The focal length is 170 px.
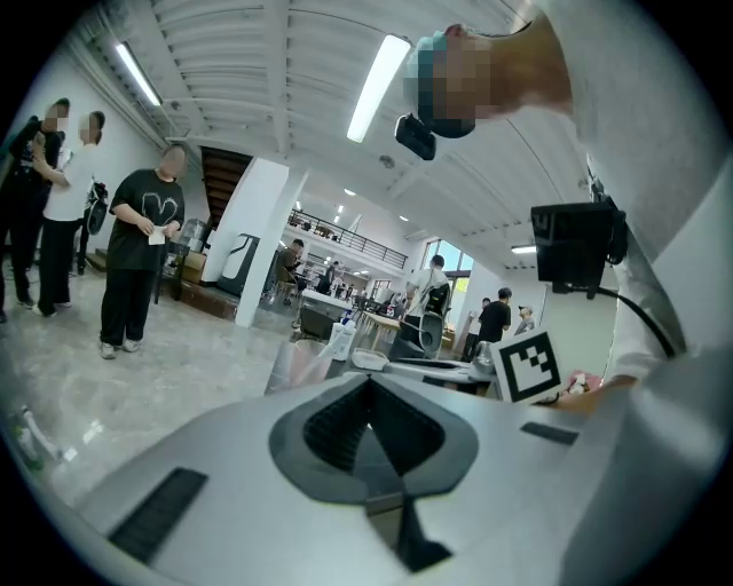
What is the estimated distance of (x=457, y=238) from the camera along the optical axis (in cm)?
302.1

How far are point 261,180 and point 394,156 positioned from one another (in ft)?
6.887

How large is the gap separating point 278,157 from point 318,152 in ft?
2.077

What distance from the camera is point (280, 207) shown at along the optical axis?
2115mm

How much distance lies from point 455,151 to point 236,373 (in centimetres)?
295.7

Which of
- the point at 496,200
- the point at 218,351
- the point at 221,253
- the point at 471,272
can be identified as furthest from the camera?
the point at 471,272

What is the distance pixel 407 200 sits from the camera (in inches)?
104.62

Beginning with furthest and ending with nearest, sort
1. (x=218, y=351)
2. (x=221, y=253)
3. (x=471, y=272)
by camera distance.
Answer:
(x=471, y=272)
(x=221, y=253)
(x=218, y=351)

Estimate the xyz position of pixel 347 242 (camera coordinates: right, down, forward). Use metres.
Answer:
(-0.426, -1.147, 3.746)

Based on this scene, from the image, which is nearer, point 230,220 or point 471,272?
point 230,220

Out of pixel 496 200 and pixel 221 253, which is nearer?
pixel 496 200

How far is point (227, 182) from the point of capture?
268.7 centimetres

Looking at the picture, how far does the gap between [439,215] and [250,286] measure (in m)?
3.286

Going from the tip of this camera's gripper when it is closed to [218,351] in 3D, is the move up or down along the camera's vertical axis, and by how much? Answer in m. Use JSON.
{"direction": "down", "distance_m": 0.458}

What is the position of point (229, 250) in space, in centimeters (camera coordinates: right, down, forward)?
(-219.9, -69.8, 231.2)

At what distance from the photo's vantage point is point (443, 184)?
2.040 m

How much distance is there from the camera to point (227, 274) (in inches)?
89.21

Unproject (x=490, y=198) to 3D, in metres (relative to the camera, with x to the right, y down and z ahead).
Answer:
(1.669, -1.281, 1.864)

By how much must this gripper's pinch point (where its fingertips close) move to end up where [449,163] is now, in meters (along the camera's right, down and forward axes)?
(0.970, -1.598, 1.534)

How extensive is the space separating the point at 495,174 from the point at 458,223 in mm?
1385

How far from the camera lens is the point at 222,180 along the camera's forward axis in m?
2.638

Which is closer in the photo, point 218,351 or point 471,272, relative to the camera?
point 218,351

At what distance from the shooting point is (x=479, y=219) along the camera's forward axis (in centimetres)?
239.5

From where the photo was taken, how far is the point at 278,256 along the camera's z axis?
260.0 cm

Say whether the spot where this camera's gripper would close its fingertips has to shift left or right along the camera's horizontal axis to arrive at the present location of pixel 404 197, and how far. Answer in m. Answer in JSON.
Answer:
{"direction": "right", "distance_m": 0.628}

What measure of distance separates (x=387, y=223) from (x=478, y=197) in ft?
7.040

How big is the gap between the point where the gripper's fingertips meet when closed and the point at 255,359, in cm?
170.9
